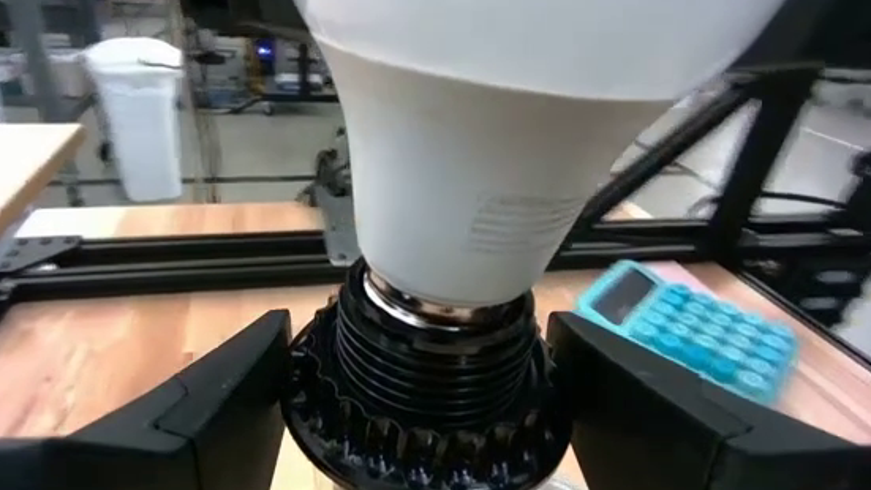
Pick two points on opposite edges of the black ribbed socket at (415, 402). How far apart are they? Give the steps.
Real size ~ 5.1 cm
Opposite edges: (289, 380), (567, 430)
Size in pixels = sqrt((567 - 289)**2 + (430 - 380)**2) = 282 px
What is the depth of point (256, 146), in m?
2.94
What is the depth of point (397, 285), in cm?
8.0
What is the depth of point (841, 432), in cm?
37.6
